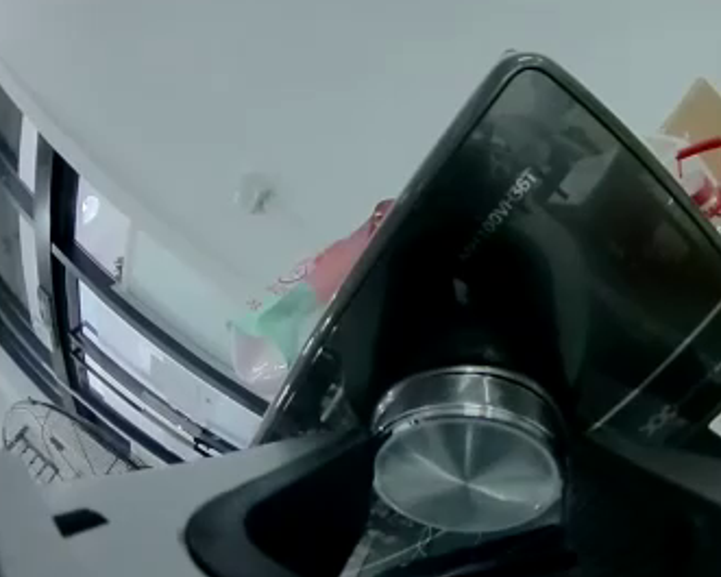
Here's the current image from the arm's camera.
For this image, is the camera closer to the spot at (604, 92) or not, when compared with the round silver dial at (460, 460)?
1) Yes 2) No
2
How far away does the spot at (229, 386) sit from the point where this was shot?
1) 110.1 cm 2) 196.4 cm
2
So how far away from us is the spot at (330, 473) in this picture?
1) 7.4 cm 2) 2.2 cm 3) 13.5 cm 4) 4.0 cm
1
